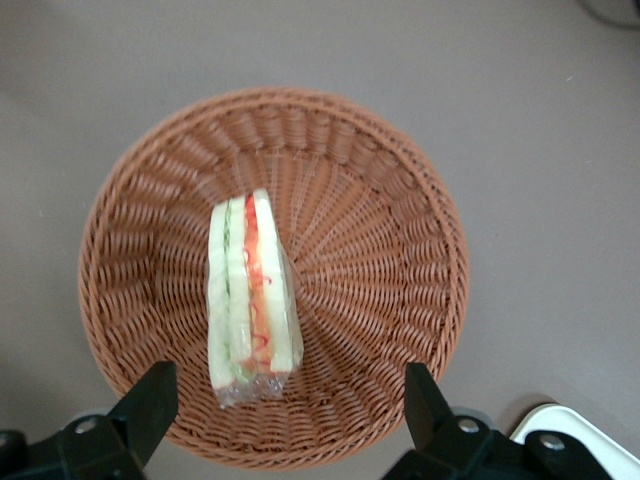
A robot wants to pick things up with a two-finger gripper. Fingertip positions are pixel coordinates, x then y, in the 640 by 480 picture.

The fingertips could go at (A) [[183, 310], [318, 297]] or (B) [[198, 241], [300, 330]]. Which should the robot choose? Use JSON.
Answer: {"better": "A", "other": "finger_hits_object"}

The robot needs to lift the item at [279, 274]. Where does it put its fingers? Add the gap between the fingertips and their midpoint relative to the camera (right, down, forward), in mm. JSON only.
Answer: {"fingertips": [[194, 299], [305, 281]], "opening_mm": 72, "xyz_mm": [-47, 29, 249]}

